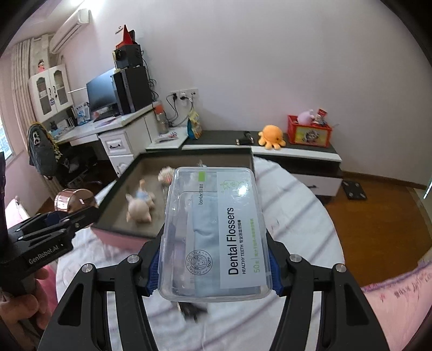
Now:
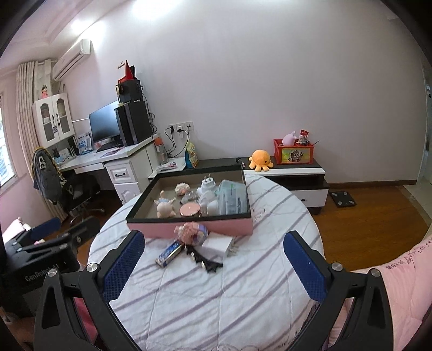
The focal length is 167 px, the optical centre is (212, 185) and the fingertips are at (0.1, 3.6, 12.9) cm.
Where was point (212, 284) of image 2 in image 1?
[189, 334]
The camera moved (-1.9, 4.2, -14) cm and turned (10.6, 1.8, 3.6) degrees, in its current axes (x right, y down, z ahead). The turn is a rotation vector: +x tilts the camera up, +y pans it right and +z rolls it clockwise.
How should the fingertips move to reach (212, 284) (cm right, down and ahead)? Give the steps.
Match in image 1: (189, 334)
Lens distortion: too large to triangulate
Depth by eye ≈ 24.3 cm
Right of the camera ≈ -0.1 cm
Down from the camera ≈ 16.5 cm
Offset = (right, down, depth) - fingertips = (-0.1, 16.5, 24.3) - (0.1, 3.6, 12.9) = (-0.2, 12.9, 11.4) cm
Between the fingers? no
